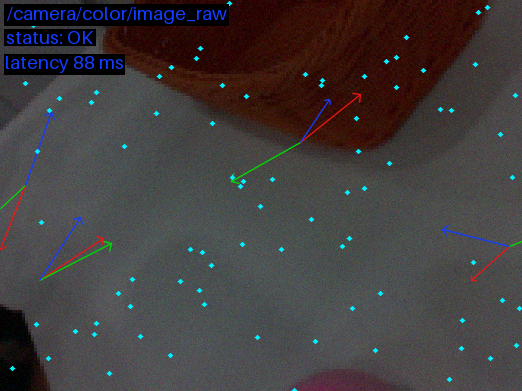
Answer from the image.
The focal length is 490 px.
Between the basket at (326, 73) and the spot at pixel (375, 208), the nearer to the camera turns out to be the basket at (326, 73).
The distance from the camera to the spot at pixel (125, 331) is 33cm.
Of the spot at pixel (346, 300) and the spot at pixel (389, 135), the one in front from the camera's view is the spot at pixel (346, 300).
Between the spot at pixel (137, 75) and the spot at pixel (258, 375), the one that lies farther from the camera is the spot at pixel (137, 75).
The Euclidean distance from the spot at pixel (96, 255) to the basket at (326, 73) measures 26cm.
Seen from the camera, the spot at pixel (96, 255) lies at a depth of 40cm.
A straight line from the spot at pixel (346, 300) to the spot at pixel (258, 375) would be 6cm long.
